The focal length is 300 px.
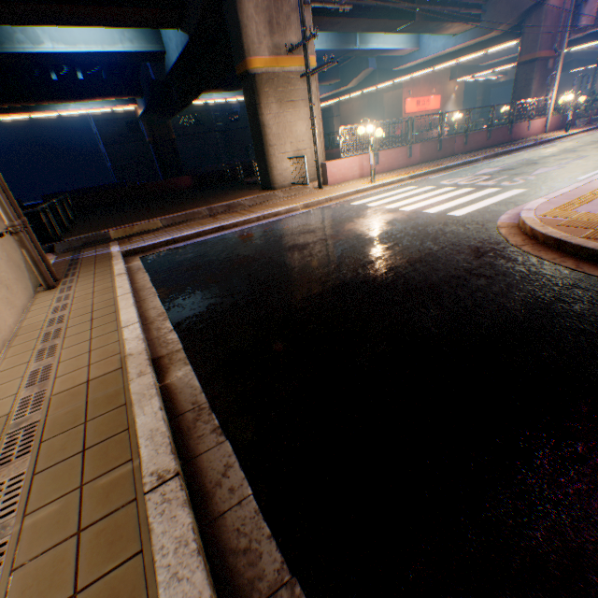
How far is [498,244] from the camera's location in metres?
5.40

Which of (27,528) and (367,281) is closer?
(27,528)

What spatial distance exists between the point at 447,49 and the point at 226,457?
33.9 m

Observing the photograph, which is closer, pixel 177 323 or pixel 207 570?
pixel 207 570

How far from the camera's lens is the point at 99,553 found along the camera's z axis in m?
1.71

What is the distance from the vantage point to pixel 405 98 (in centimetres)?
3697

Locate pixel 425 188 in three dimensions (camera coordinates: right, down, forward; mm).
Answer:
(4704, -4114, 11109)

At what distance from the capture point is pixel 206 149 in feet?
162

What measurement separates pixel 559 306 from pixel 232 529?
4.04 metres

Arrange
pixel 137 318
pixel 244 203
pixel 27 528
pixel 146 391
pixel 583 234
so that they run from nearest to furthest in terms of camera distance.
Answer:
pixel 27 528, pixel 146 391, pixel 137 318, pixel 583 234, pixel 244 203

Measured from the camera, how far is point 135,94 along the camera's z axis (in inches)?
1037

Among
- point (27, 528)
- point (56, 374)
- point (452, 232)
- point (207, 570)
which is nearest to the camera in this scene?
point (207, 570)

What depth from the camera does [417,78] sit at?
121 feet

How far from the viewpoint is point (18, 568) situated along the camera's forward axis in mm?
1700

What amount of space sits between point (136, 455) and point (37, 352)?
109 inches

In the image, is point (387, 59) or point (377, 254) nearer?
point (377, 254)

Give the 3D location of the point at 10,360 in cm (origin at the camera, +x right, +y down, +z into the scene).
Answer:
(-368, 78, 382)

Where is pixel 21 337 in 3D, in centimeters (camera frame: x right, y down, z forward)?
(-403, 56, 435)

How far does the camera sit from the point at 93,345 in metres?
3.85

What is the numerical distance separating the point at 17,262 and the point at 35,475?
536 cm

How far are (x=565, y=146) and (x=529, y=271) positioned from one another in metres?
17.5

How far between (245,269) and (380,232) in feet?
10.9

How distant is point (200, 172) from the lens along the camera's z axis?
40375mm
